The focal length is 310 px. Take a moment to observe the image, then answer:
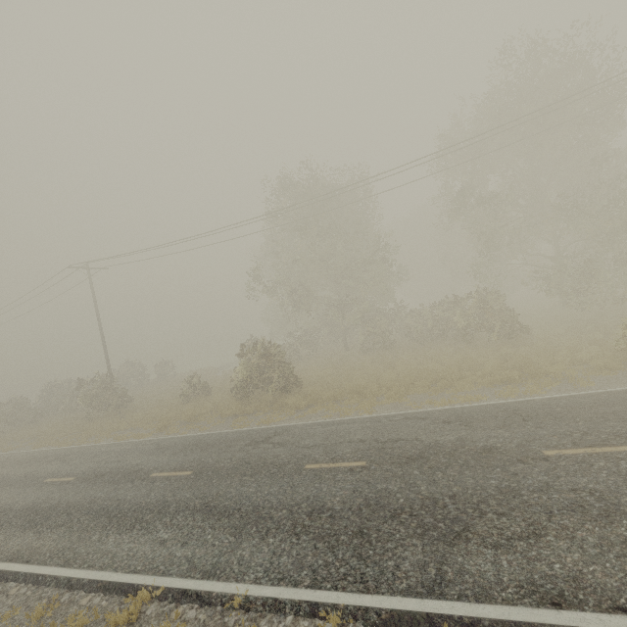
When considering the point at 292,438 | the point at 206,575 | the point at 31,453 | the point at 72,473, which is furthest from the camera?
the point at 31,453

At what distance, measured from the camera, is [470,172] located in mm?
21641

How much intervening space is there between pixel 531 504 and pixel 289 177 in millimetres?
22977

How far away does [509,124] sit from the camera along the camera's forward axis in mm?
19406

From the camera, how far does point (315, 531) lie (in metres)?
6.32

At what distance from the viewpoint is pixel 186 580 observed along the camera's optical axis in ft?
19.5

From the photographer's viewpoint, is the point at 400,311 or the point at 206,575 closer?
the point at 206,575

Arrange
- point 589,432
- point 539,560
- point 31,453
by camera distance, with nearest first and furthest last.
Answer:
point 539,560, point 589,432, point 31,453

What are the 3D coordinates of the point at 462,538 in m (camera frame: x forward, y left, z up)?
(5.34, -2.54, -3.83)

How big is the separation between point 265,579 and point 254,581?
219 millimetres

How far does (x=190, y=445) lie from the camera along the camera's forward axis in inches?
516

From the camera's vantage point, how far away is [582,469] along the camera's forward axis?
6215mm

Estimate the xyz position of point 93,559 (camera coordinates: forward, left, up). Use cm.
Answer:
(716, 503, -563)

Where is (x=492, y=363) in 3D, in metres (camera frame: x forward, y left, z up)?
(14.59, -8.32, -2.35)

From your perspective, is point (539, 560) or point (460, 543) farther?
point (460, 543)

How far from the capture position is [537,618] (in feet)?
13.0

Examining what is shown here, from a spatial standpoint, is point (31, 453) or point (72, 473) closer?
point (72, 473)

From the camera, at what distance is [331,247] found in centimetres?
2519

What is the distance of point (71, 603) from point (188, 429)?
33.2 ft

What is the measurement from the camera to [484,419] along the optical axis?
9297 millimetres

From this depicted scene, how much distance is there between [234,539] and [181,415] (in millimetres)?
13088

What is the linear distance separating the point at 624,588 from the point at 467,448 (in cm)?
389

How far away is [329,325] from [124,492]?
21023 millimetres
